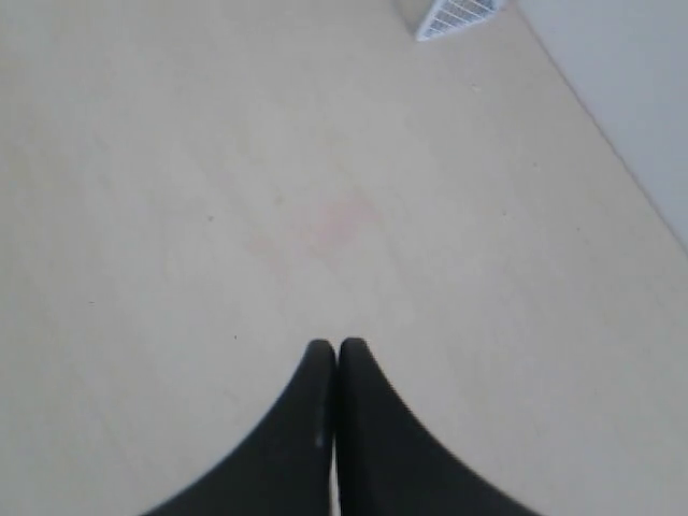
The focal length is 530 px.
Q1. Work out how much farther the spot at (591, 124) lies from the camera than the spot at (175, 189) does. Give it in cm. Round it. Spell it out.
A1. Eleven centimetres.

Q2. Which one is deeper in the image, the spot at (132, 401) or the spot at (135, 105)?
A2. The spot at (135, 105).

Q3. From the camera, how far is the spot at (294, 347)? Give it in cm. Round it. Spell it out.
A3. Thirty-seven centimetres.

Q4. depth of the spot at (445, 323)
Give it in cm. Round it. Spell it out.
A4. Forty centimetres.

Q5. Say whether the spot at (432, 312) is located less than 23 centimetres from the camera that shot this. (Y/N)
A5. N.

